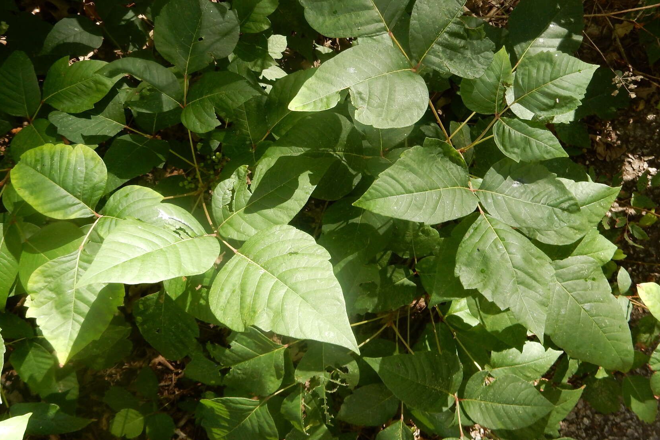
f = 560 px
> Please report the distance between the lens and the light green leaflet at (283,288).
About 15.0 in
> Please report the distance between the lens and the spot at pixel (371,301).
About 21.5 in
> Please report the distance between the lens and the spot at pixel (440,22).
About 16.6 in
